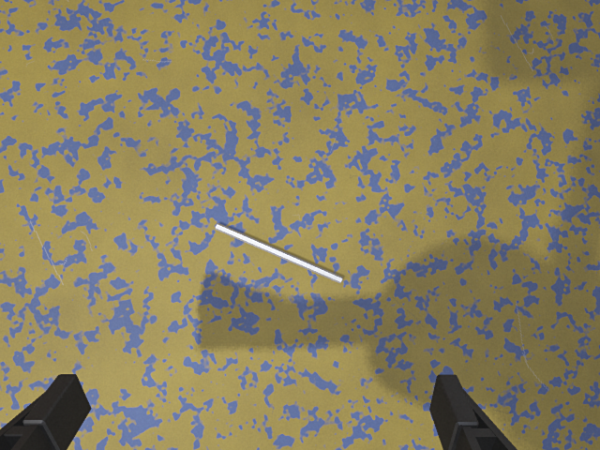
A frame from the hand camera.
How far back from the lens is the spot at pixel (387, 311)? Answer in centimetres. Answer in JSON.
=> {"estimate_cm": 16.7}
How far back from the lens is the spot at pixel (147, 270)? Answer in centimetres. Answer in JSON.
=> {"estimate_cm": 16.2}
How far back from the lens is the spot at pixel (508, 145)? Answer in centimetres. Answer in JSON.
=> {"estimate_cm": 17.6}
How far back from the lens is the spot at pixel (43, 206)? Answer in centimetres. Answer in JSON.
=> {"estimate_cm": 16.2}
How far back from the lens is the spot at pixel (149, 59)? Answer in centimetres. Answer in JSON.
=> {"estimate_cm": 16.9}
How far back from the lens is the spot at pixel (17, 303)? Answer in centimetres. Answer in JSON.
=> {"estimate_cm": 15.8}
